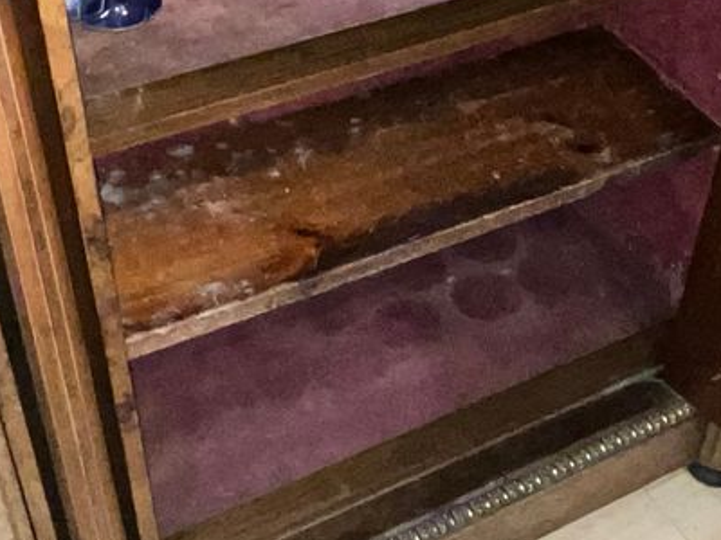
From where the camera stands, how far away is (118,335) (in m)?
0.95

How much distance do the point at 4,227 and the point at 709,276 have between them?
29.9 inches

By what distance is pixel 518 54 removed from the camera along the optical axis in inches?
54.1

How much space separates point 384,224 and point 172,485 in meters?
0.37

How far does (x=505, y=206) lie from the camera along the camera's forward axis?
1.17 m

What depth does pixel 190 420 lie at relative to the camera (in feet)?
4.51

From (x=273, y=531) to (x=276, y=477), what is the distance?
73mm

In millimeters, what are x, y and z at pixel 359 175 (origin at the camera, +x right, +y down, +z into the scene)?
(0, -90, 1206)

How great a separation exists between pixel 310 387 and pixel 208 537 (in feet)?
0.73

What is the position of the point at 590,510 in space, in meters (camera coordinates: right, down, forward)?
(0.27, 0.28, 1.47)

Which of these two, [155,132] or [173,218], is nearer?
[155,132]

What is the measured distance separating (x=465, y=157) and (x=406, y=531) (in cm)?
39

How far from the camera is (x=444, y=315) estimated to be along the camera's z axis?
149 cm

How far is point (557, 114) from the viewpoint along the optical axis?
129 centimetres

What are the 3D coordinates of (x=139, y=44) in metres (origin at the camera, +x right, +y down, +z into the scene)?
(-0.16, -0.16, 0.92)

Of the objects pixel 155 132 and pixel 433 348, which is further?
pixel 433 348

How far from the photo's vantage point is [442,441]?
1.34 m

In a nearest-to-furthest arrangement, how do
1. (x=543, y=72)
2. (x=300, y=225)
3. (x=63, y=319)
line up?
1. (x=63, y=319)
2. (x=300, y=225)
3. (x=543, y=72)

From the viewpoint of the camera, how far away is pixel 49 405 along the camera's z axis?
917 mm

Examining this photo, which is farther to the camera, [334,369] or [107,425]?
[334,369]

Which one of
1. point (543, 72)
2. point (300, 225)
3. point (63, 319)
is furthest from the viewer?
point (543, 72)

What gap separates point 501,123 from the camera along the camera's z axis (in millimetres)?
1272

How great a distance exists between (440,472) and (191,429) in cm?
27
